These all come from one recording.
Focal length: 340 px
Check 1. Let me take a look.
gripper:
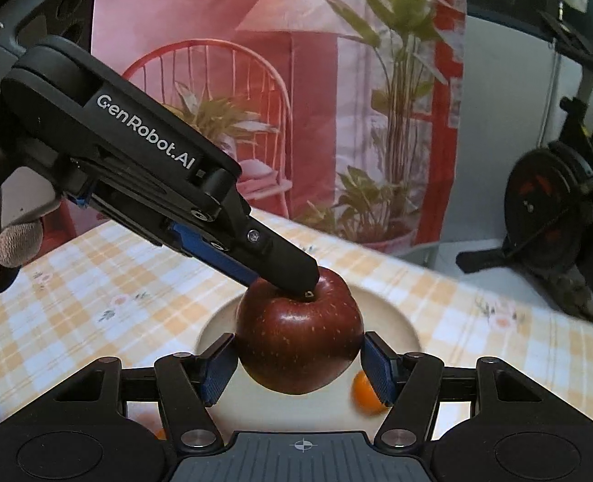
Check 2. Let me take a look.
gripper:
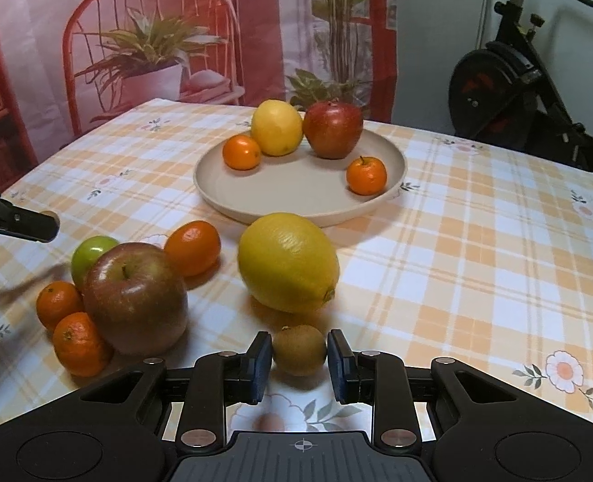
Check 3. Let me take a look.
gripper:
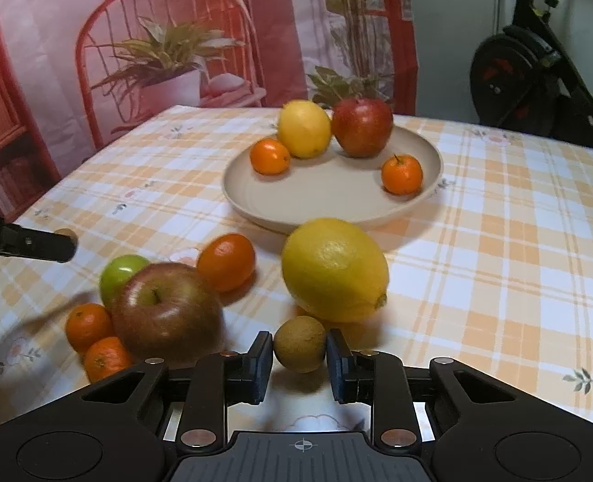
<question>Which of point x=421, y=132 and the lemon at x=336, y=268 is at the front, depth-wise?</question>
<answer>the lemon at x=336, y=268</answer>
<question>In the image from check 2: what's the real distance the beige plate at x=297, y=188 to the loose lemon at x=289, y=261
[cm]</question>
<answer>16.7 cm</answer>
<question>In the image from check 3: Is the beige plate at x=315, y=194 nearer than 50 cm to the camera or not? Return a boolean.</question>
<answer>true</answer>
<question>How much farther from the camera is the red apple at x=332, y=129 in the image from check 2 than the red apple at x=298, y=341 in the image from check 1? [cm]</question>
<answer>19.2 cm</answer>
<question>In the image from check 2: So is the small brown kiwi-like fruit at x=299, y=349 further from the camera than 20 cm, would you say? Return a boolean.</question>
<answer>false</answer>
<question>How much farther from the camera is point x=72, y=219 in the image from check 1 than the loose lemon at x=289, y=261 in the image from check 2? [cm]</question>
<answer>50.7 cm</answer>
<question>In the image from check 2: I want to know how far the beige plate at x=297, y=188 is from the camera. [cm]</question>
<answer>30.6 cm</answer>
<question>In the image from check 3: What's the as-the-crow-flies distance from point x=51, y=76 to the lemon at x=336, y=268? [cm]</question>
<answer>73.5 cm</answer>
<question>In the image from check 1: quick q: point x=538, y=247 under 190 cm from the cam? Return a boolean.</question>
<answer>true</answer>
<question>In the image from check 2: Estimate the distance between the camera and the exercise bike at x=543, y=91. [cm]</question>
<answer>83.0 cm</answer>
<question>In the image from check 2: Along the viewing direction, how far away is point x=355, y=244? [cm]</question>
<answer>24.8 cm</answer>
